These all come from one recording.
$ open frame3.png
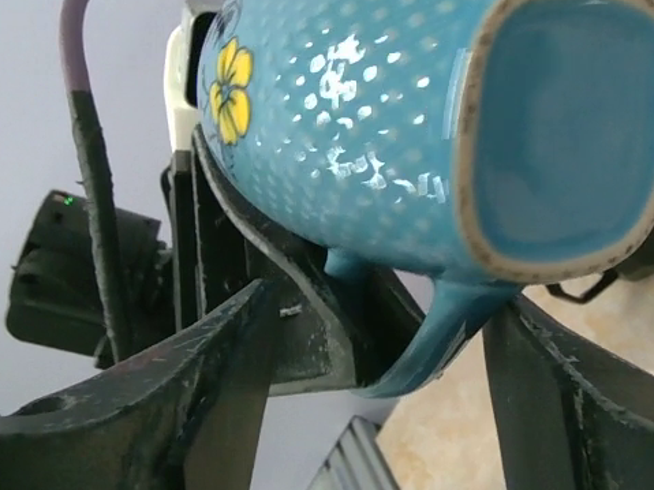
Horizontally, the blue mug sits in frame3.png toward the right.
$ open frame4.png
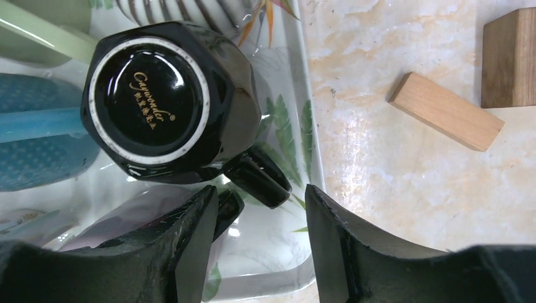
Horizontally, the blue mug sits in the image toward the left.
